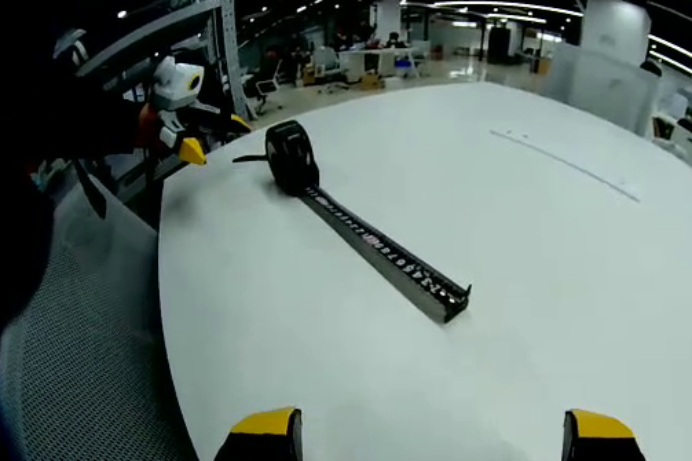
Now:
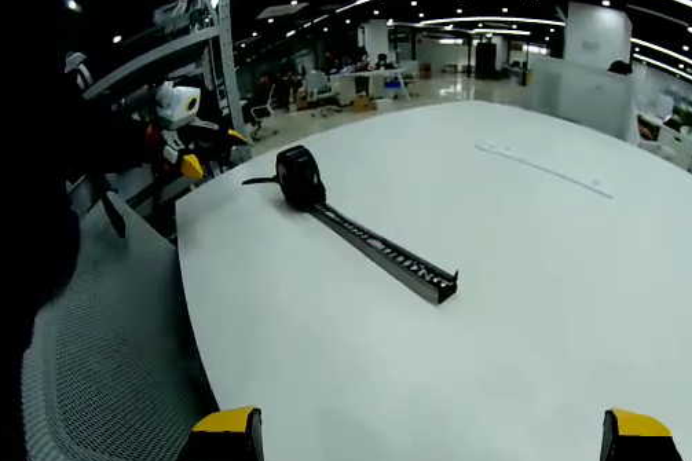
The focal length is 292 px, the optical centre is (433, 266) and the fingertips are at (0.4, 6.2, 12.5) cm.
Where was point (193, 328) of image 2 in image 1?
[168, 336]
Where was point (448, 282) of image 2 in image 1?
[458, 297]
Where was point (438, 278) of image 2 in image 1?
[446, 292]
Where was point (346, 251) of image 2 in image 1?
[338, 246]
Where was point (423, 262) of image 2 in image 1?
[428, 268]
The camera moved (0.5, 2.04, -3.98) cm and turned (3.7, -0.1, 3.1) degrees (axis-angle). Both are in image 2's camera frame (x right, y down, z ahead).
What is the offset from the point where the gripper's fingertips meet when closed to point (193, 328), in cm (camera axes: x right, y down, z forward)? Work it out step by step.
Match in image 1: (168, 336)
Lens distortion: too large to triangulate
Depth ≈ 21.3 cm
Right of the camera ≈ -23.9 cm
Down from the camera ≈ 6.1 cm
Offset = (right, down, depth) - fingertips = (-23.9, 6.1, 21.3) - (0.4, 6.2, 12.5) = (-24.3, -0.1, 8.8) cm
Would the fingertips close on that exact spot? no
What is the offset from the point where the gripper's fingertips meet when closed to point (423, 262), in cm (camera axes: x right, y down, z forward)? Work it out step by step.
Match in image 1: (428, 268)
Lens distortion: small
Corrected for the turn = (428, 268) rotated by (-3.7, 0.1, -3.1) degrees = (429, 287)
Shift in y = 287 - 262 = 25 px
Pixels from centre = 287 - 266 = 21 px
Depth = (focal length · move down - pixels from centre · move ahead) / shift = (292 · 2.04 - 21 · (-3.98)) / 25 = (595.68 - (-83.58)) / 25 = 679.26 / 25 = 27.2 cm
Right of the camera = (x - centre x) · depth / focal length = (423 - 433) · 27.2 / 292 = -0.9 cm
Down from the camera = (y - centre y) · depth / focal length = (262 - 266) · 27.2 / 292 = -0.4 cm
Offset = (right, down, depth) - fingertips = (-0.9, -0.4, 27.2) - (0.4, 6.2, 12.5) = (-1.3, -6.6, 14.7) cm
Would the fingertips close on that exact spot? no
